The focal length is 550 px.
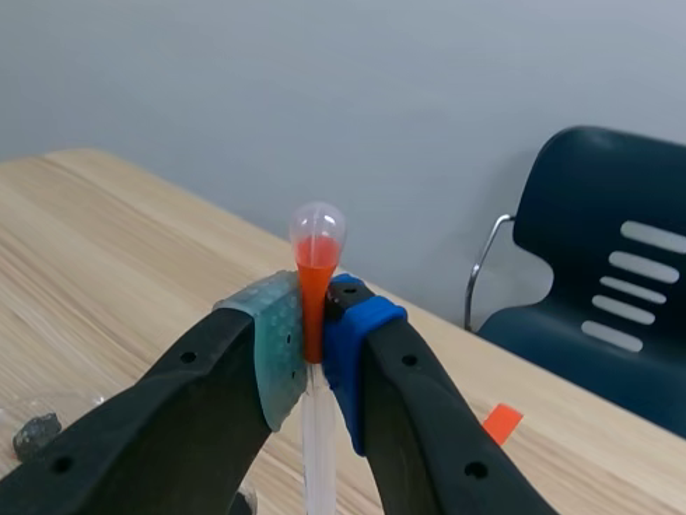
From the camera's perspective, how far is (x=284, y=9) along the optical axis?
2.906 feet

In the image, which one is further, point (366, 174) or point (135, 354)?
point (366, 174)

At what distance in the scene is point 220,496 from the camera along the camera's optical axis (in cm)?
9.1

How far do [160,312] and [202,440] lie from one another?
0.410 meters

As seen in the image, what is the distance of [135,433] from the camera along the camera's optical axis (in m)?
0.069

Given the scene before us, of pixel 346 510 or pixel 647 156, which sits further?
pixel 647 156

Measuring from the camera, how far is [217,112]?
1.001m

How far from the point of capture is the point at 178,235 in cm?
58.7

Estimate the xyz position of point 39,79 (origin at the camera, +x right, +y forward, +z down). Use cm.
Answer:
(-54.6, 101.9, -32.1)

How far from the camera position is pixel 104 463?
0.064 m

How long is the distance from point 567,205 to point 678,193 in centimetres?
15.9

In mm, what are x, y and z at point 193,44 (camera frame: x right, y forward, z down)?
(-249, 940, -356)

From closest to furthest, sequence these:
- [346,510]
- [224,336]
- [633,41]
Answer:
[224,336], [346,510], [633,41]

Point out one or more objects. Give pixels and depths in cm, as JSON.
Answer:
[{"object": "dropper", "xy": [317, 251], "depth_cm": 11.5}]

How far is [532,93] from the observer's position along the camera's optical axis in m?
0.865

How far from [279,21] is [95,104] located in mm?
388

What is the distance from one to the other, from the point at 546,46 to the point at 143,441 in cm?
89.7

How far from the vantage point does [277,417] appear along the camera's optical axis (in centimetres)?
11.2
